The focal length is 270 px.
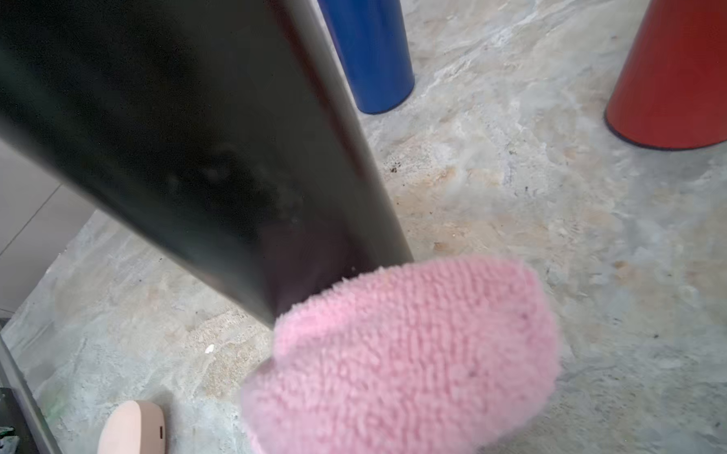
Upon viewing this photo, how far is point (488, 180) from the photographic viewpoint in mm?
218

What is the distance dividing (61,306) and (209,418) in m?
0.345

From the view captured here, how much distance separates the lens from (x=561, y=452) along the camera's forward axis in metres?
0.129

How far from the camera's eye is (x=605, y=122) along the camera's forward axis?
211mm

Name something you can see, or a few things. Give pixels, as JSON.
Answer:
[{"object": "pink cloth", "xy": [408, 367]}]

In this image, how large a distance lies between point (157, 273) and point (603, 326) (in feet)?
1.320

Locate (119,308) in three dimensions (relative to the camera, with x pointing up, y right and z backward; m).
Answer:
(-0.090, -0.291, -0.299)

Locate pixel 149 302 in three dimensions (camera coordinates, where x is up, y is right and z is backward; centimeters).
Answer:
(-7.9, -24.1, -28.5)

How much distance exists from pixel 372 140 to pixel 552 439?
250 mm

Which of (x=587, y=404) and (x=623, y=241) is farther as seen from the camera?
(x=623, y=241)

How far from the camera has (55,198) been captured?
0.463 meters

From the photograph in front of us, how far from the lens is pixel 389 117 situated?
0.976ft

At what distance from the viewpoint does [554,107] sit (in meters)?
0.233

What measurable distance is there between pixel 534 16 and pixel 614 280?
0.858ft

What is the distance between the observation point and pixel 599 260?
0.166 m

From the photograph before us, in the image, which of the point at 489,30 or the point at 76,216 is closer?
the point at 489,30

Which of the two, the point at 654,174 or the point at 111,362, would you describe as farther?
the point at 111,362

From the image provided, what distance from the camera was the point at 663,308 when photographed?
0.146m
